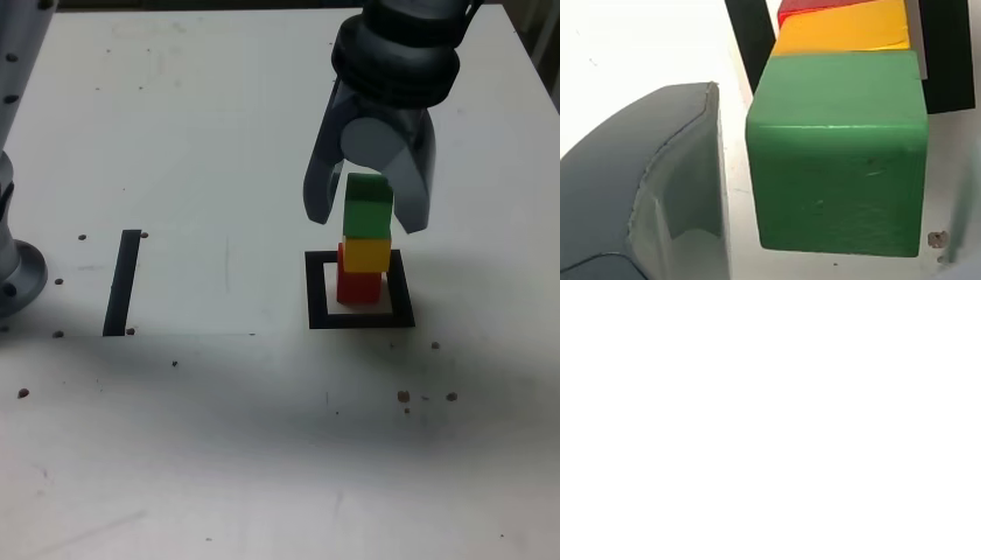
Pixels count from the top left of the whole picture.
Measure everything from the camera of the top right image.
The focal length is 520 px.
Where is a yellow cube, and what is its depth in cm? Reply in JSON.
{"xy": [843, 27], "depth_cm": 16.2}
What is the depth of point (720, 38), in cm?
24.2
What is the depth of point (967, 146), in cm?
23.9
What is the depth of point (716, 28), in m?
0.24
